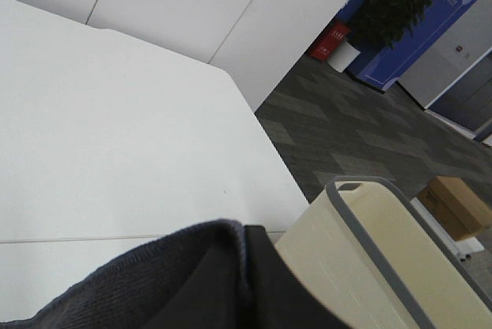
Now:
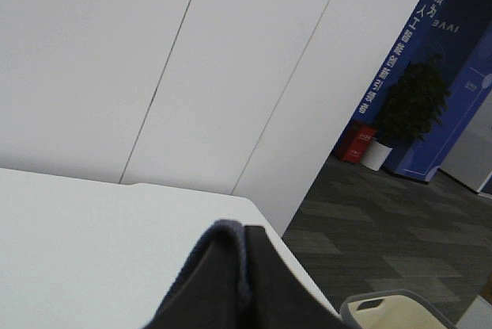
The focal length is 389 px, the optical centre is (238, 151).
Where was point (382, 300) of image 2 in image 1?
[360, 184]
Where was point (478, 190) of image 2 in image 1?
[426, 107]
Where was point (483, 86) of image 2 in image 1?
[463, 2]
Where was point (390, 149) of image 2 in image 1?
[358, 52]
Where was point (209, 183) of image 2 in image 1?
[186, 47]
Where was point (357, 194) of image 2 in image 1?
[318, 92]
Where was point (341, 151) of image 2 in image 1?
[311, 46]
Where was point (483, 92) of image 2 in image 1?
[461, 8]
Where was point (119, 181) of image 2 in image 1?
[86, 22]
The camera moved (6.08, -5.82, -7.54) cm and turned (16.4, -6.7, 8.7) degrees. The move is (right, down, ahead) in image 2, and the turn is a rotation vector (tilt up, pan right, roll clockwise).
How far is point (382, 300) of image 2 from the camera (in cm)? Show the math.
In image 1: (360, 184)
Lens distortion: small
Corrected for the turn = (360, 184) rotated by (-16.4, 6.7, -8.7) degrees = (435, 281)
Parallax in x = 435 - 382 = 53 px
Pixels from centre = 435 - 238 = 197 px
Depth = (focal length × move right - pixels from centre × move ahead) / parallax = (389 × 6.08 - 197 × (-7.54)) / 53 = (2365.12 - (-1485.38)) / 53 = 3850.5 / 53 = 72.7 cm
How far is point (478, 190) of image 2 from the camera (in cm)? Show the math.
In image 1: (426, 107)
Lens distortion: small
Corrected for the turn = (426, 107) rotated by (-16.4, 6.7, -8.7) degrees = (484, 186)
Parallax in x = 484 - 478 = 6 px, too small to triangulate
Estimated depth ≈ 624.7 cm
